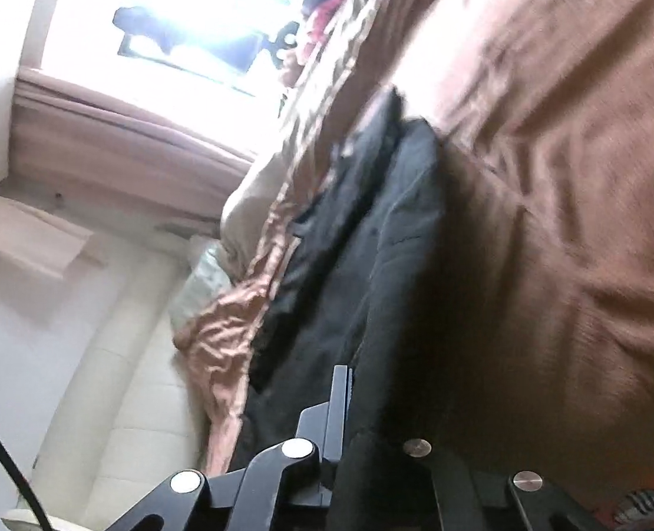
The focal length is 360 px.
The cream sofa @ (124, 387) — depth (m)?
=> Close to 1.35 meters.
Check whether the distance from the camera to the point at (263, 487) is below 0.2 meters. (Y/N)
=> Y
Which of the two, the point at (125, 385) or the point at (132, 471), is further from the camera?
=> Probably the point at (125, 385).
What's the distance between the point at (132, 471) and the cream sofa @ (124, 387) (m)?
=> Best guess: 0.41 meters.
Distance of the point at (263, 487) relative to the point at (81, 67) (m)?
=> The distance is about 2.66 meters.
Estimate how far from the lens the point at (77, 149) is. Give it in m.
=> Somewhere near 1.75 meters.
